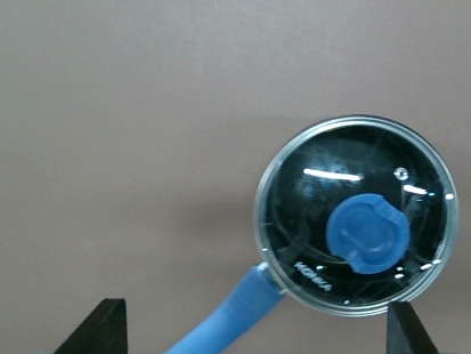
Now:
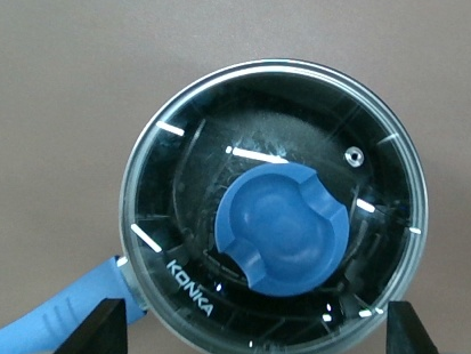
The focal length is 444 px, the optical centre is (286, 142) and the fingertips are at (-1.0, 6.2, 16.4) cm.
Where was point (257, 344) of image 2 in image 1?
[351, 301]
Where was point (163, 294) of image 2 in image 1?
[296, 282]
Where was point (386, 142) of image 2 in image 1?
[422, 159]
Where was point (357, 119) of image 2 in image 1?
[398, 146]
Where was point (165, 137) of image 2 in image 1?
[277, 186]
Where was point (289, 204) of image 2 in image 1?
[369, 218]
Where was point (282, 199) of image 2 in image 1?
[364, 215]
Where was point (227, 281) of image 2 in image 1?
[336, 268]
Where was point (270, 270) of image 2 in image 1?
[365, 259]
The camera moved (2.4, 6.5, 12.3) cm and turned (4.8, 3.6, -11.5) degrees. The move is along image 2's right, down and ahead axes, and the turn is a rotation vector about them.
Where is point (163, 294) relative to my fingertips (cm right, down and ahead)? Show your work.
In image 1: (296, 282)
Lens distortion: small
Without the rotation = (296, 282) rotated by (-4.8, -3.6, 11.5) degrees = (235, 321)
Shift in x = 235 - 163 = 72 px
Pixels from centre = 235 - 286 = -51 px
Depth = (focal length * move right - pixels from centre * move ahead) / shift = (444 * 2.4 - (-51) * 12.3) / 72 = (1065.6 - (-627.3)) / 72 = 1692.9 / 72 = 23.5 cm
Right of the camera = (x - centre x) * depth / focal length = (163 - 286) * 23.5 / 444 = -6.5 cm
Down from the camera = (y - centre y) * depth / focal length = (294 - 142) * 23.5 / 444 = 8.0 cm
Offset = (right, down, depth) - fingertips = (-6.5, 8.0, 23.5) - (-1.0, 6.2, 16.4) = (-5.5, 1.8, 7.1) cm
Would the fingertips close on that exact spot? no
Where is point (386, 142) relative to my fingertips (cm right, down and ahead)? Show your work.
In image 1: (422, 159)
Lens distortion: small
Without the rotation = (422, 159) rotated by (-4.8, -3.6, 11.5) degrees = (384, 220)
Shift in y = 220 - 142 = 78 px
Pixels from centre = 220 - 142 = 78 px
Depth = (focal length * move down - pixels from centre * move ahead) / shift = (444 * 6.5 - 78 * 12.3) / 78 = (2886 - 959.4) / 78 = 1926.6 / 78 = 24.7 cm
Right of the camera = (x - centre x) * depth / focal length = (386 - 286) * 24.7 / 444 = 5.6 cm
Down from the camera = (y - centre y) * depth / focal length = (142 - 142) * 24.7 / 444 = 0.0 cm
Offset = (right, down, depth) - fingertips = (5.6, 0.0, 24.7) - (-1.0, 6.2, 16.4) = (6.6, -6.2, 8.3) cm
Would the fingertips close on that exact spot? no
